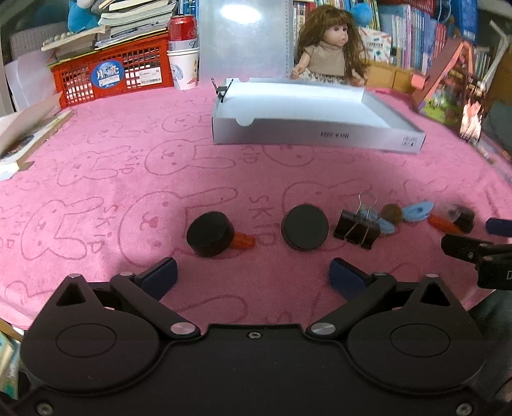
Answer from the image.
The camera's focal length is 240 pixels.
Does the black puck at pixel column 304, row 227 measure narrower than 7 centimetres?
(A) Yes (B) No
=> A
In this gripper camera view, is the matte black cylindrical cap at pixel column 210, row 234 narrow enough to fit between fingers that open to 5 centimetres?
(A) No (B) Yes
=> B
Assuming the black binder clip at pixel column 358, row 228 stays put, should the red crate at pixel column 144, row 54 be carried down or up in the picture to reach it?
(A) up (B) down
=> B
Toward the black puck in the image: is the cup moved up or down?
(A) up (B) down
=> B
